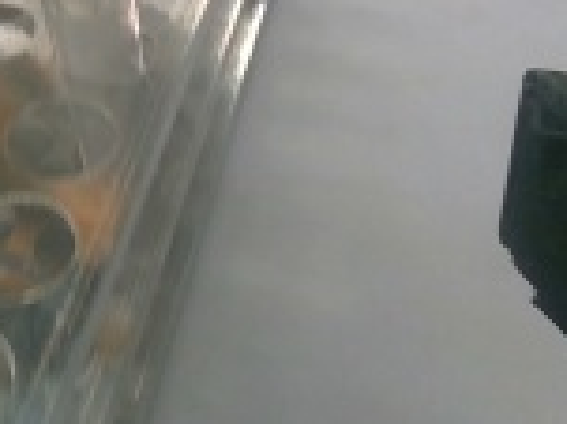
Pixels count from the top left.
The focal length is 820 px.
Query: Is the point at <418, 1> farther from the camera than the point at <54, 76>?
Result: yes
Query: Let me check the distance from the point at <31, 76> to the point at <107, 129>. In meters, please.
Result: 0.020
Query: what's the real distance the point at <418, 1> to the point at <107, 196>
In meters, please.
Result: 0.193
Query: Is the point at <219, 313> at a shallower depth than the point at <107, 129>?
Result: no
